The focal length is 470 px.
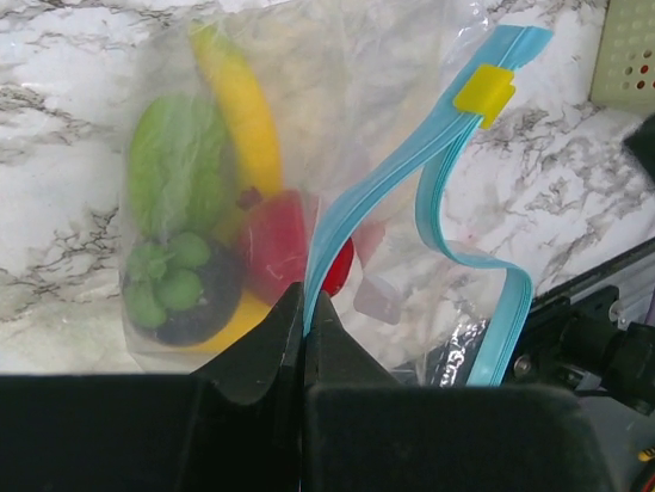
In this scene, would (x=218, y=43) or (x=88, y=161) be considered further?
(x=218, y=43)

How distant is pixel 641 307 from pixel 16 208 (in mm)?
761

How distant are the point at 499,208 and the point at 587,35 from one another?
208 mm

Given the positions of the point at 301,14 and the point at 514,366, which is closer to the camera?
the point at 301,14

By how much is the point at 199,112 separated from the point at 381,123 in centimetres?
15.3

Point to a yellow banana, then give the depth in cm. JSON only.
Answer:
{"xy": [241, 106], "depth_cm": 32.3}

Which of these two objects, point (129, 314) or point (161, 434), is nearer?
point (161, 434)

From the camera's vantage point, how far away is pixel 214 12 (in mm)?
308

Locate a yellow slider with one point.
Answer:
(484,90)

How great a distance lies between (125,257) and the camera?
1.025 ft

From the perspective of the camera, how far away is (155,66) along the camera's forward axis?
29.9 cm

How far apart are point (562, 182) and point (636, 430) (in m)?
0.496

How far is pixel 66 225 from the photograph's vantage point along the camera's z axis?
0.296 m

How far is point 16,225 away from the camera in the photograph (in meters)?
0.283

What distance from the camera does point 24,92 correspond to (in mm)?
270

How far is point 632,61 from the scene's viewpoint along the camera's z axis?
0.468 meters

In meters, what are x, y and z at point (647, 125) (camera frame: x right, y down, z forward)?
(0.132, -0.049, 0.190)

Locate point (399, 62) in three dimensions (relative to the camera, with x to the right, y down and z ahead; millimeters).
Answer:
(60, -153, 388)

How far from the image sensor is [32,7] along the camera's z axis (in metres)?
0.262
